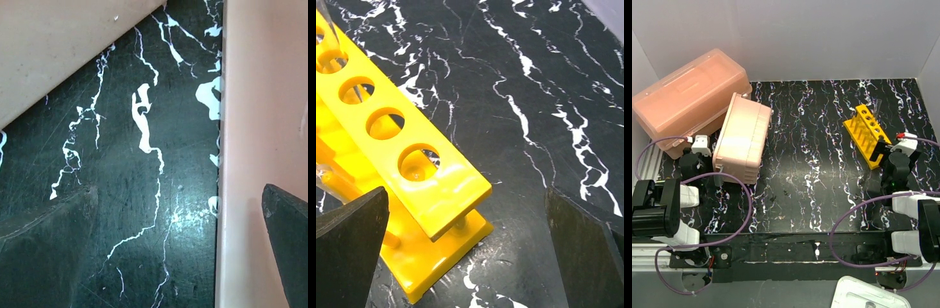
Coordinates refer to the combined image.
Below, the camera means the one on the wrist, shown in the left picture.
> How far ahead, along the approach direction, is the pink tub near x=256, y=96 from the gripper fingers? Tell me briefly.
Roughly 0.072 m ahead of the tips.
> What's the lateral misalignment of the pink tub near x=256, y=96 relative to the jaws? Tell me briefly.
0.053 m right, approximately.
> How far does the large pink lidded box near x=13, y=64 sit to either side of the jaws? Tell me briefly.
Around 0.081 m left.
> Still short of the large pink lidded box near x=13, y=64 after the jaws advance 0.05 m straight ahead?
No
